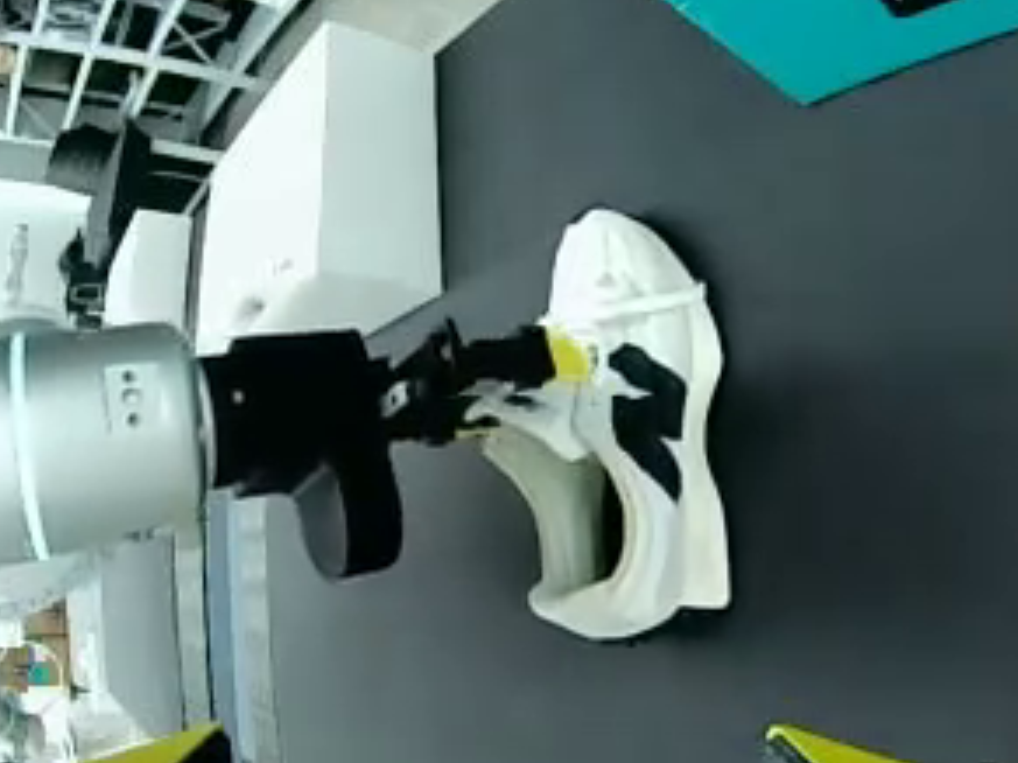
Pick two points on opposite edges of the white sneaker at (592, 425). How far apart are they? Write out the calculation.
True span ≈ 13.2 cm
Opposite edges: (497, 428), (704, 422)
Apparent span = sqrt((704 - 497)^2 + (428 - 422)^2) = 207 px
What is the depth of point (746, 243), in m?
0.446
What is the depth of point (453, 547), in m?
0.685
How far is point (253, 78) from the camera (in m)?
3.677
